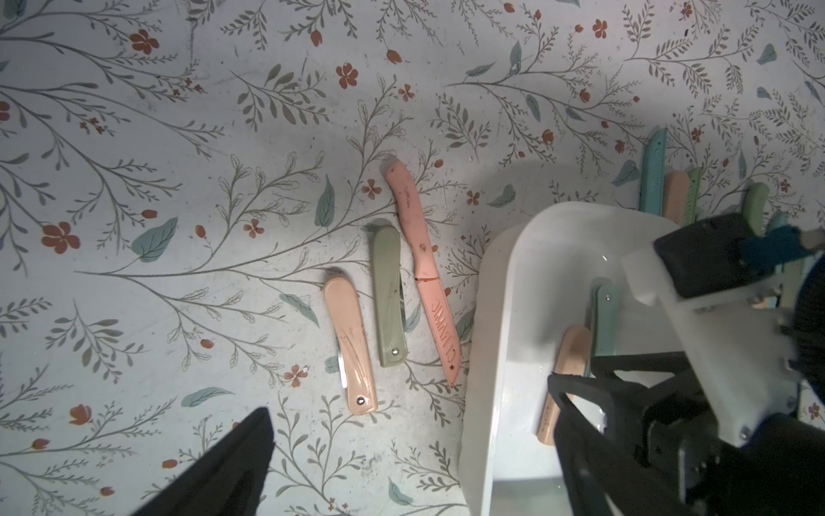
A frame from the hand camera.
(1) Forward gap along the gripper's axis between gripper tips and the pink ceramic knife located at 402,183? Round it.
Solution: Still 16 cm.
